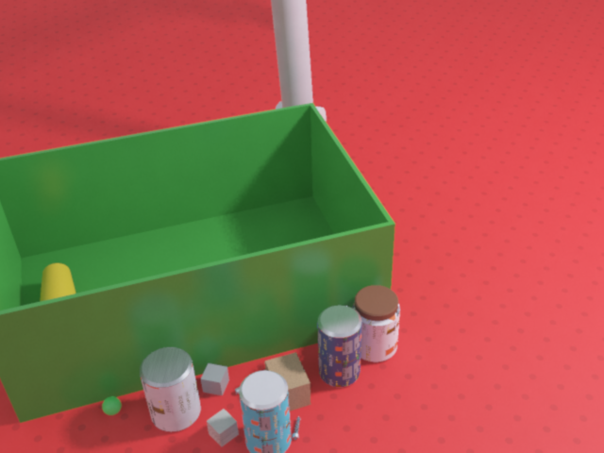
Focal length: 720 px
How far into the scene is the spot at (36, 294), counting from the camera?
131 cm.
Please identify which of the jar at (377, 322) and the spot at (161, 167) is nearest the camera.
The jar at (377, 322).
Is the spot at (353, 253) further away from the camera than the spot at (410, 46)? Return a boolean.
False
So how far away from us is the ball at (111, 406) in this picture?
109 cm.
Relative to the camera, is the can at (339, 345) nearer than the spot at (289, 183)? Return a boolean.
True
